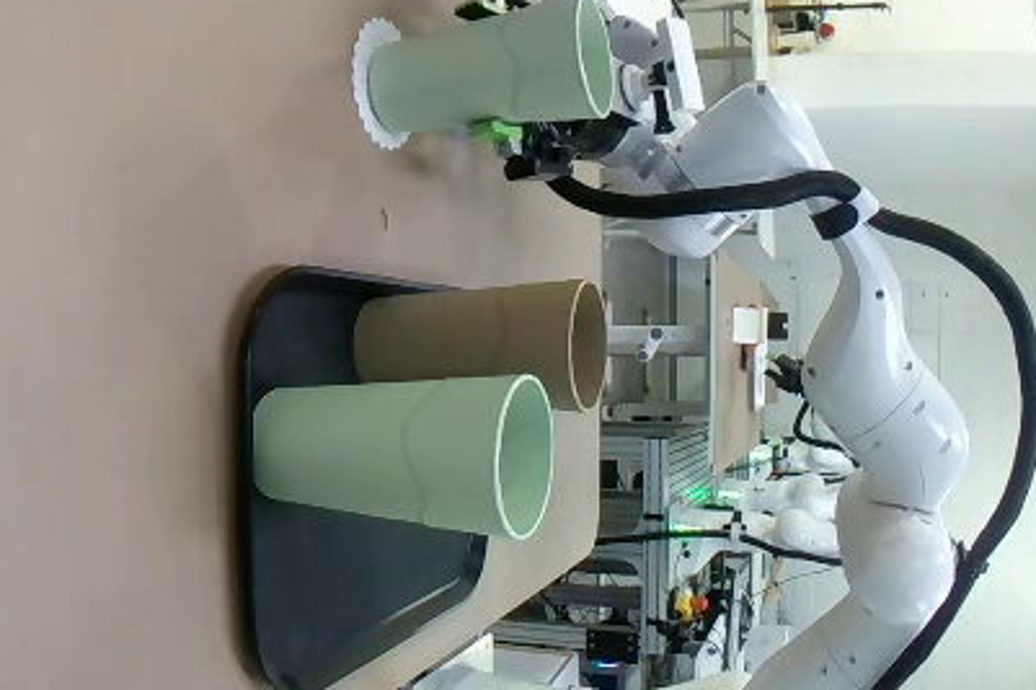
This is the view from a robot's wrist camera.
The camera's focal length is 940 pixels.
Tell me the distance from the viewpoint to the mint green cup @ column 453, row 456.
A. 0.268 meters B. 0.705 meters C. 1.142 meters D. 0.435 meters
D
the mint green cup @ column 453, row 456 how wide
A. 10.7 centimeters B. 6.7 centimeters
B
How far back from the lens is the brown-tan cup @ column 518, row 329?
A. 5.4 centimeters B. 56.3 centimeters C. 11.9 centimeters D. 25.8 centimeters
B
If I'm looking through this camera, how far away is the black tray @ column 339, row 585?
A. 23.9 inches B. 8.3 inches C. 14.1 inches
A
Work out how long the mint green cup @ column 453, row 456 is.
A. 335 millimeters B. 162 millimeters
B
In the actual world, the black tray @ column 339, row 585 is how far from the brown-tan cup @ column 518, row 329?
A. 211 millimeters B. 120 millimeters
A
